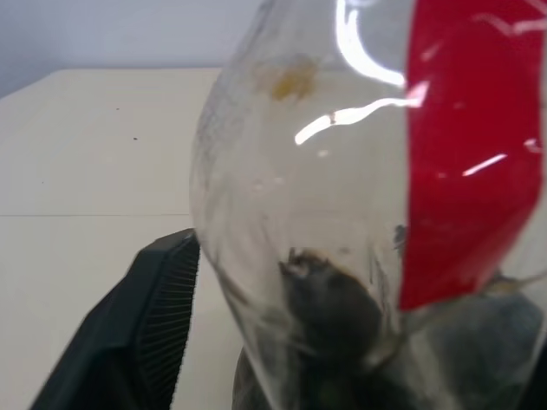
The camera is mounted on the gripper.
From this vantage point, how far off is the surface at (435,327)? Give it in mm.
105 mm.
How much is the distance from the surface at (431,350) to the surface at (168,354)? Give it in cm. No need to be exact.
7 cm.
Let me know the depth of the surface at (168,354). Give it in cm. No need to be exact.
7 cm.
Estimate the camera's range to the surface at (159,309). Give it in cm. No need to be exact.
7 cm.
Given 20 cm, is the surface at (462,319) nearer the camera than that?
Yes.
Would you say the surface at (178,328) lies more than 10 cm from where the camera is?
No.
